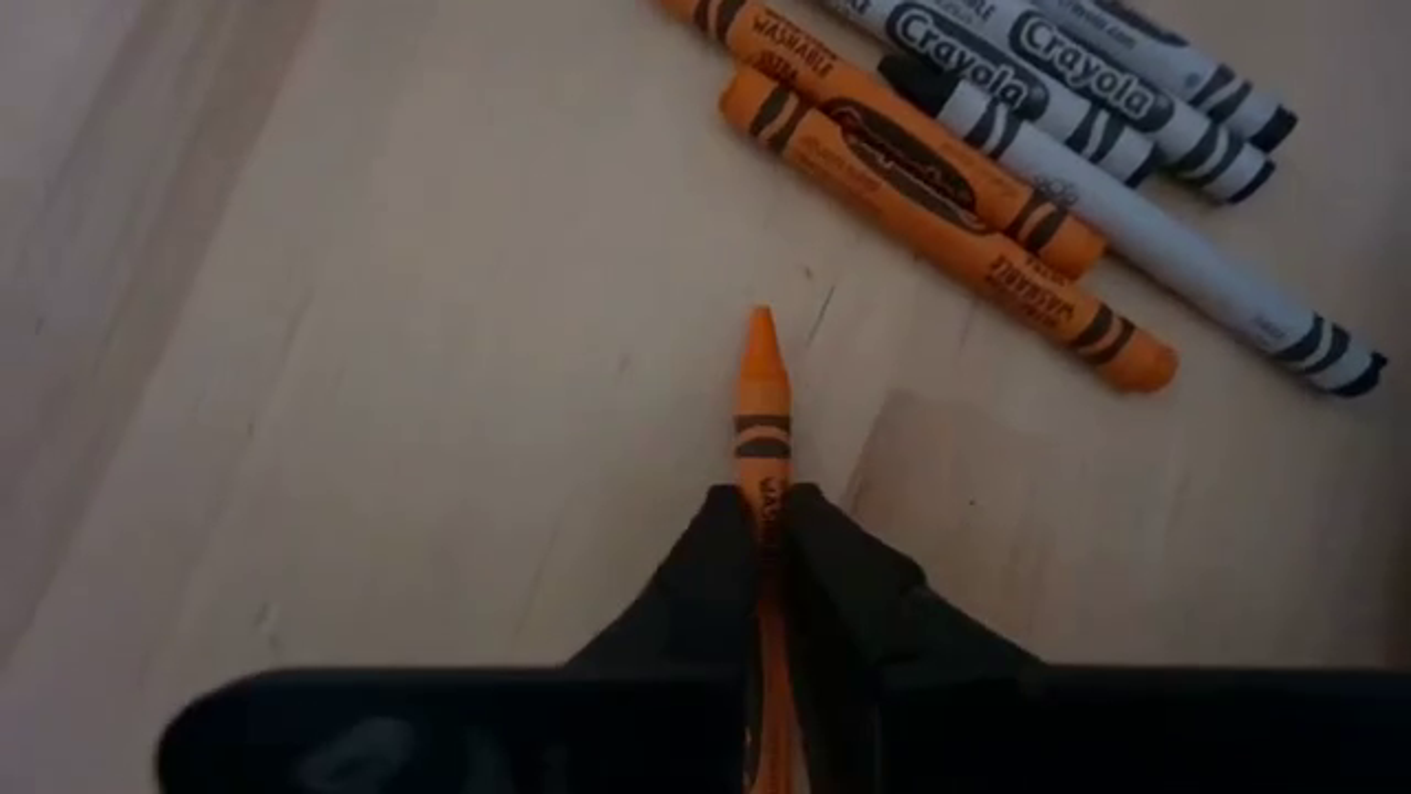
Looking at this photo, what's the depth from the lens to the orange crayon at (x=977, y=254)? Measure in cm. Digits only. 9.6
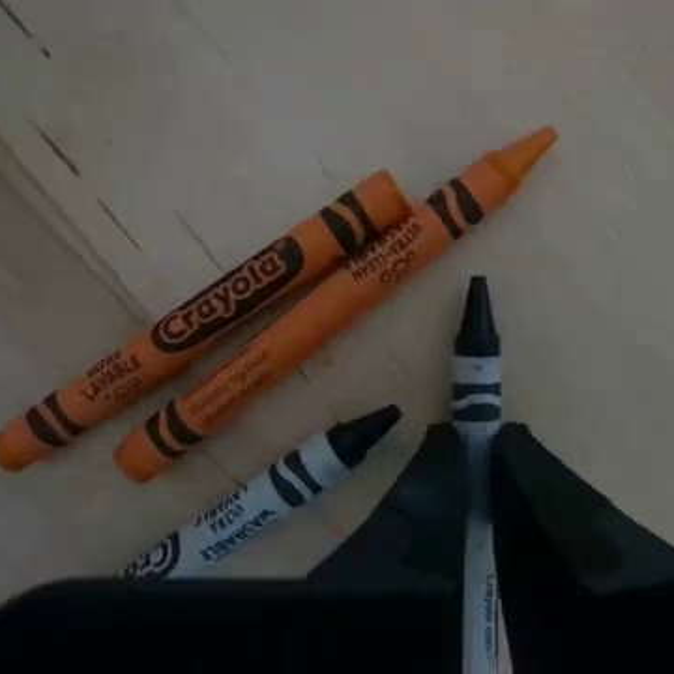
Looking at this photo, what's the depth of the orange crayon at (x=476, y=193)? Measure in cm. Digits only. 9.5
